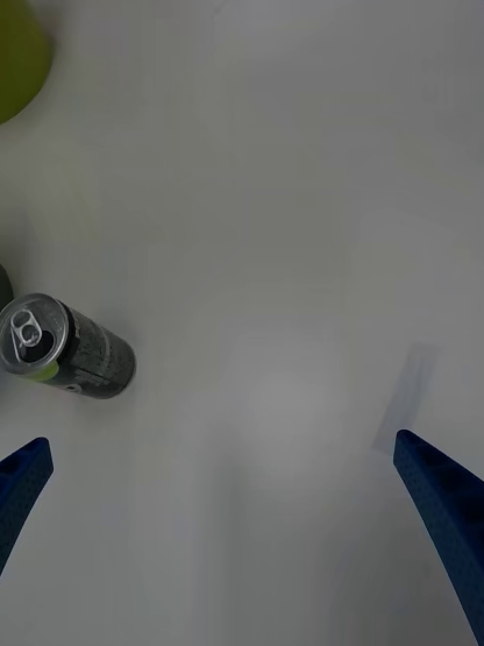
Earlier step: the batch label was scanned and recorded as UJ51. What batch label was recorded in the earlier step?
The batch label was UJ51.
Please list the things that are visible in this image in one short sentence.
There is a drink can, a partly visible yellow-green object, a dark object at the left edge, a faint translucent strip and two blue gripper fingers on a pale surface.
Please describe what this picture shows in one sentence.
A dark drink can with an opened top sits at the left of a plain pale surface, with a yellow-green object partly visible in the upper left corner and two blue gripper fingers at the lower edges.
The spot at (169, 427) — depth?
Around 34.5 cm.
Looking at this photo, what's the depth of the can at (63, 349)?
Around 26.7 cm.
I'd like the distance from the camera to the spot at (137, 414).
Around 35.1 cm.
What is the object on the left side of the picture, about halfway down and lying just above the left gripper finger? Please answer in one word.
Can
